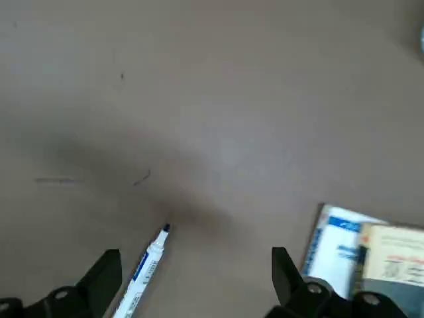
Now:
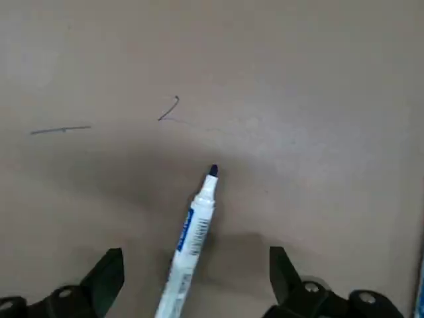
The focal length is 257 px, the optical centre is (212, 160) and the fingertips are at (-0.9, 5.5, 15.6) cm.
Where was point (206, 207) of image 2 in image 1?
[157, 252]
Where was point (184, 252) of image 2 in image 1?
[137, 281]
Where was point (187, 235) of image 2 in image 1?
[141, 270]
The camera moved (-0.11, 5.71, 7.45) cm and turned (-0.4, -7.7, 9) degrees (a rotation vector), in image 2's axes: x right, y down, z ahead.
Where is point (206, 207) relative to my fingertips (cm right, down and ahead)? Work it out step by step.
Same point in image 1: (157, 252)
Lens distortion: small
With the camera's turn undone = (157, 252) rotated by (0.4, 7.7, -9) degrees = (207, 253)
Parallax in y = 253 − 207 = 46 px
Pixels from centre = 253 − 160 = 93 px
Depth = (focal length × move down − pixels from centre × move ahead) / parallax = (257 × 5.71 − 93 × 7.45) / 46 = (1467.47 − 692.85) / 46 = 774.62 / 46 = 16.8 cm
Right of the camera = (x − centre x) × depth / focal length = (206 − 212) × 16.8 / 257 = -0.4 cm
Down from the camera = (y − centre y) × depth / focal length = (207 − 160) × 16.8 / 257 = 3.1 cm
Offset = (right, down, depth) − fingertips = (-0.4, 3.1, 16.8) − (-0.9, 5.5, 15.6) = (0.5, -2.4, 1.2) cm
Is that point where the fingertips would close? no
